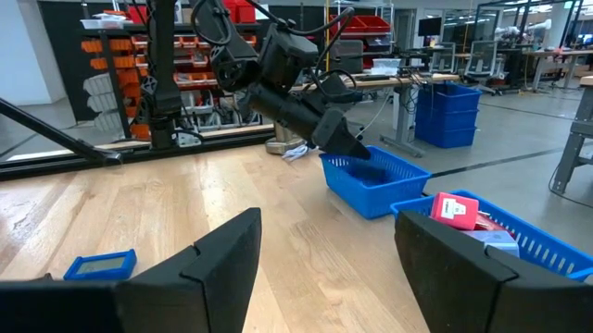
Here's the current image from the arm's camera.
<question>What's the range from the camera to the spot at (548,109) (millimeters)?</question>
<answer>~4116 millimeters</answer>
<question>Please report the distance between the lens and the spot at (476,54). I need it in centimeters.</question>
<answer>~446.5 centimeters</answer>
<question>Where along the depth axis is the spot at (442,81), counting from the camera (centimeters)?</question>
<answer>~294.7 centimeters</answer>
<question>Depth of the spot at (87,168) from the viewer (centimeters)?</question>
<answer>~64.1 centimeters</answer>
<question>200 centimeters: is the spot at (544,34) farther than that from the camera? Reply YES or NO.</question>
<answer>YES</answer>
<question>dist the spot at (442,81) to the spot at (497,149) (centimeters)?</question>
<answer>~85.8 centimeters</answer>
